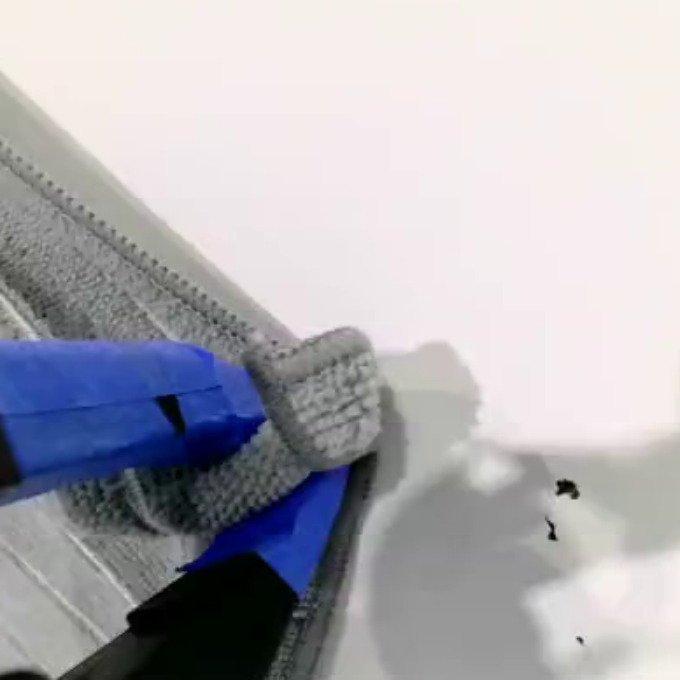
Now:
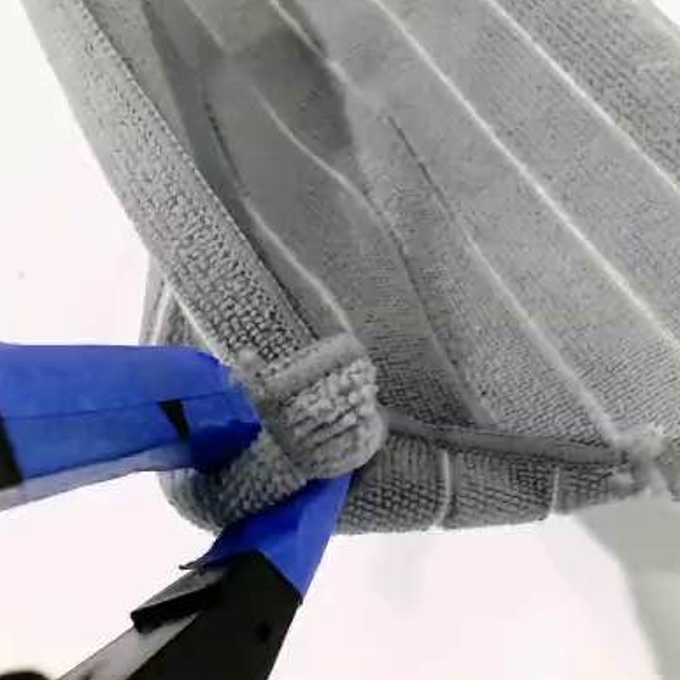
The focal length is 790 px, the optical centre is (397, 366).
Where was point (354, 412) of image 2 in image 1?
moved
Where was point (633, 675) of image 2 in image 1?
out of view
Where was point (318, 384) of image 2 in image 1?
moved
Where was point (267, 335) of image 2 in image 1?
moved
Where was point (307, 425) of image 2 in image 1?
moved
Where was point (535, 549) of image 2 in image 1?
out of view
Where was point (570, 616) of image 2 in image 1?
out of view
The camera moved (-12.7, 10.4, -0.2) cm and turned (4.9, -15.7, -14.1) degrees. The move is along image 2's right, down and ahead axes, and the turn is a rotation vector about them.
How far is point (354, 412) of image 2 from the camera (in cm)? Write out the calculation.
Same point in image 1: it moved, so can't triangulate
Depth ≈ 12.8 cm
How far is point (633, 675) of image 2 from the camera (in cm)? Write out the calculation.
Same point in image 1: out of view, so can't triangulate
Depth ≈ 22.0 cm
